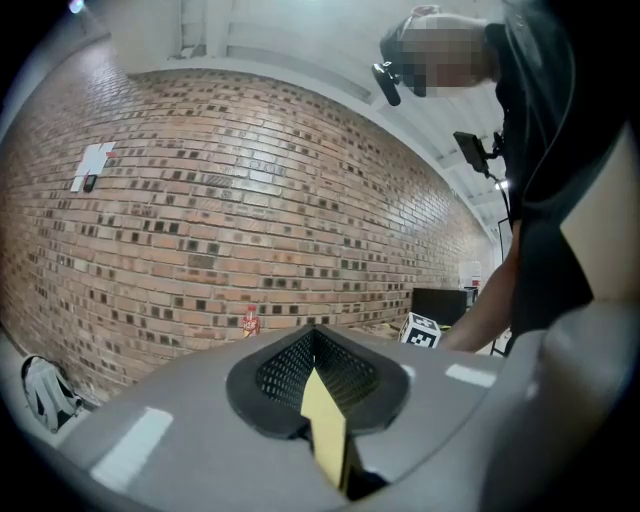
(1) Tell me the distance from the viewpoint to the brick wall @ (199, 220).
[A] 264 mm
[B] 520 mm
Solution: [B]
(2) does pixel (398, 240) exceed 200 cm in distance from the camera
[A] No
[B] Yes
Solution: [A]
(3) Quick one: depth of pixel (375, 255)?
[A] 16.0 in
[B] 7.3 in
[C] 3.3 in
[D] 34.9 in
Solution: [D]
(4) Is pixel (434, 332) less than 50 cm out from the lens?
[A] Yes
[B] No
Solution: [A]
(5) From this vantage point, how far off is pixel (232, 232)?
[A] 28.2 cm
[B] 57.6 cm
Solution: [B]
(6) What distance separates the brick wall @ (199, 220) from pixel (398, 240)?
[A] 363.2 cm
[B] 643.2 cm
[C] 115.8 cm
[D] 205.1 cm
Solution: [C]
